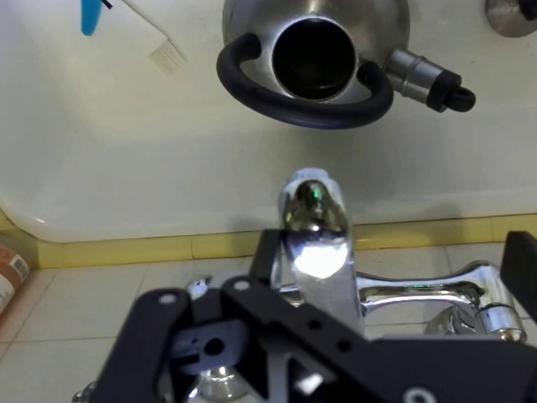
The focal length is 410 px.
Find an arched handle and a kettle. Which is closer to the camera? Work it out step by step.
Arched handle: pixel (300, 112), depth ≈ 28.0 cm
Kettle: pixel (315, 60), depth ≈ 37.8 cm
Comparison: 28.0 < 37.8
Closer to the camera: arched handle
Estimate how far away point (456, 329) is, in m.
0.32
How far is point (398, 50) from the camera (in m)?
0.38
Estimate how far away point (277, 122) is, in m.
0.53
